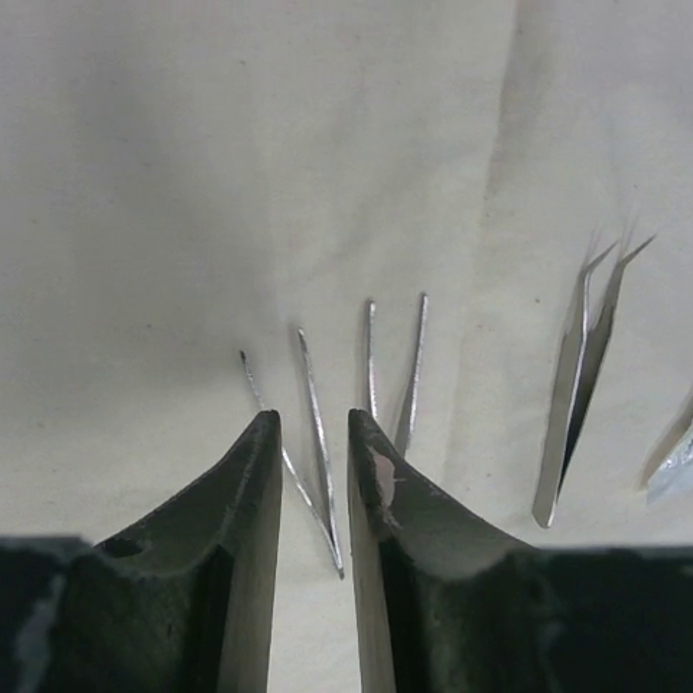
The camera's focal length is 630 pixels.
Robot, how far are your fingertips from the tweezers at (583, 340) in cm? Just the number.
10.0
